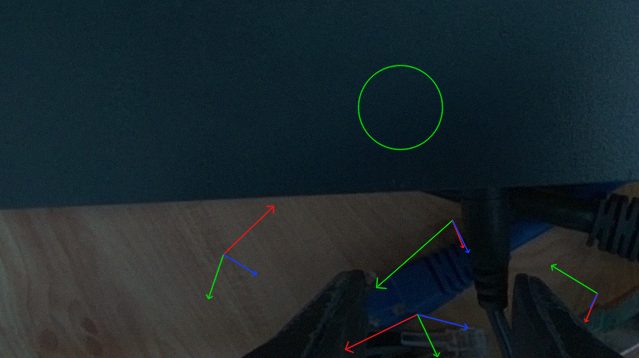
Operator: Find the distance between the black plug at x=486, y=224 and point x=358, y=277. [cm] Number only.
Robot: 2.7
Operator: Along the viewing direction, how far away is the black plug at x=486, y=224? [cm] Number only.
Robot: 14.1
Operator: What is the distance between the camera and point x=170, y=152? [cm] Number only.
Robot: 14.0
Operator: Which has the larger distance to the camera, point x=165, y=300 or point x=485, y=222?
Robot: point x=165, y=300
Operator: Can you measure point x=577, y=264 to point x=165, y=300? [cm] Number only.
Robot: 9.1
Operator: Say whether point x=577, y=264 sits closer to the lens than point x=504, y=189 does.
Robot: no
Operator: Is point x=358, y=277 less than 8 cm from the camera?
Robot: no
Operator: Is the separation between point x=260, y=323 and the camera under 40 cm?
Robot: yes
